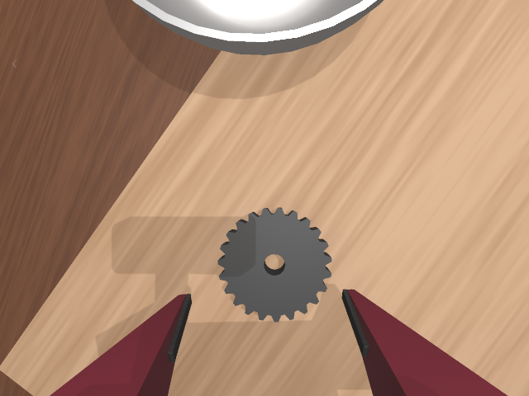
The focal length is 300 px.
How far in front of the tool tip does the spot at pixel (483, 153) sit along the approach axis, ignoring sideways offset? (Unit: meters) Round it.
0.04 meters
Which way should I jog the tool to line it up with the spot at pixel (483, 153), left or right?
right
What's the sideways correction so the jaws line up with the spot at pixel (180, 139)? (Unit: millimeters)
46 millimeters to the left
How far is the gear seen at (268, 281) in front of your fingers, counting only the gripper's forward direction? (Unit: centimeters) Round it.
1 centimeter
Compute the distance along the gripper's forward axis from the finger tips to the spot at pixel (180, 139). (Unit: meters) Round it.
0.06 meters
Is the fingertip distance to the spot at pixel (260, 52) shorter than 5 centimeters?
no
